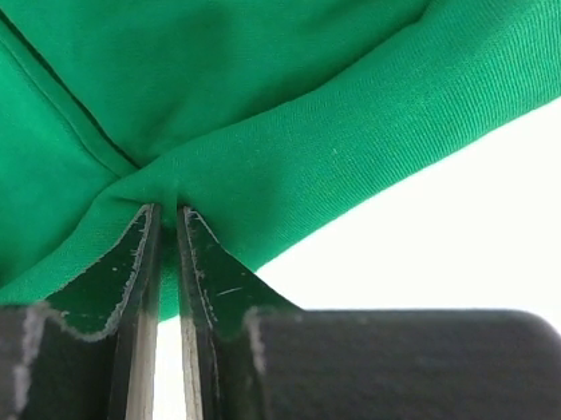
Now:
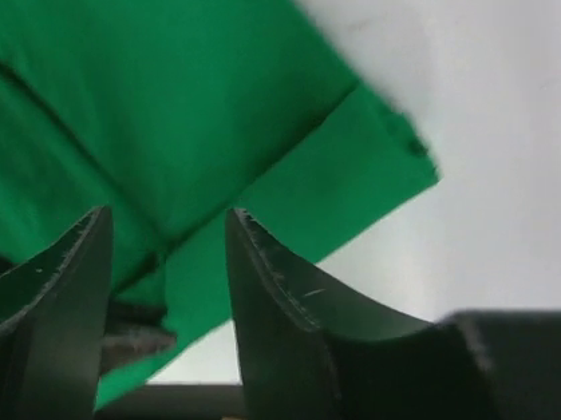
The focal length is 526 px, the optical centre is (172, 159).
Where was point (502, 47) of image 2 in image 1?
out of view
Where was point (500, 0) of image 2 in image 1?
out of view
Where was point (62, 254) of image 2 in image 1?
on the gripper
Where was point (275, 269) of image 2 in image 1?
on the gripper
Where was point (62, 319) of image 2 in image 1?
on the gripper
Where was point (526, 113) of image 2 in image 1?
out of view
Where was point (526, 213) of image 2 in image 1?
out of view
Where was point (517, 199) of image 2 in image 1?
out of view
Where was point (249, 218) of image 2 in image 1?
on the gripper
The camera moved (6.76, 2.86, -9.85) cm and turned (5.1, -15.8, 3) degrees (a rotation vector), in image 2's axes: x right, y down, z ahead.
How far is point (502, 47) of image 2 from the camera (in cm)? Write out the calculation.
Same point in image 1: out of view, so can't triangulate
Depth by eye ≈ 18.9 cm
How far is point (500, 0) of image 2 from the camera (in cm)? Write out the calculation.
Same point in image 1: out of view, so can't triangulate
Depth by eye ≈ 18.5 cm
